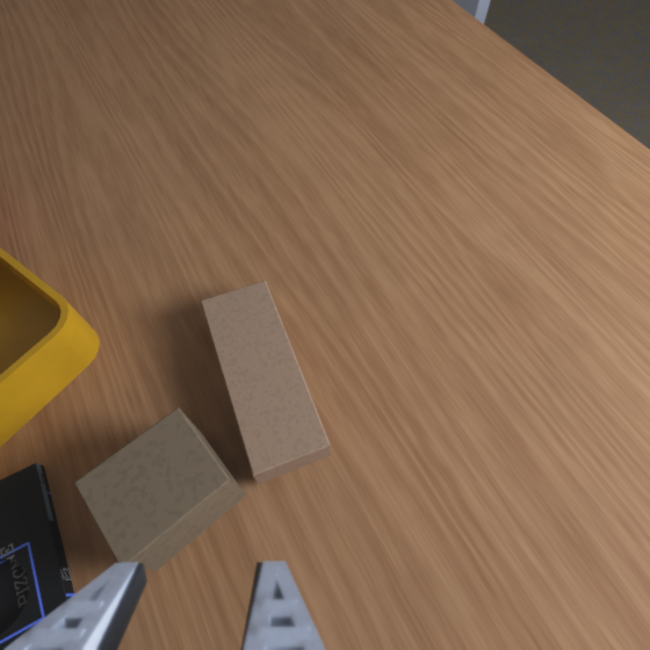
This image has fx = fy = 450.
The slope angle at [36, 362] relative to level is 90 degrees.
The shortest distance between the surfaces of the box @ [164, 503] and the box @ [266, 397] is 1.0 cm.
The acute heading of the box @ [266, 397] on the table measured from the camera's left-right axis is 69 degrees.
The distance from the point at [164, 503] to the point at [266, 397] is 8.7 cm.
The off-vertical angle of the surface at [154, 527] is 90 degrees.
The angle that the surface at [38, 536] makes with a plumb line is 90 degrees.
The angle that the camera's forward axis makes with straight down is 29 degrees.
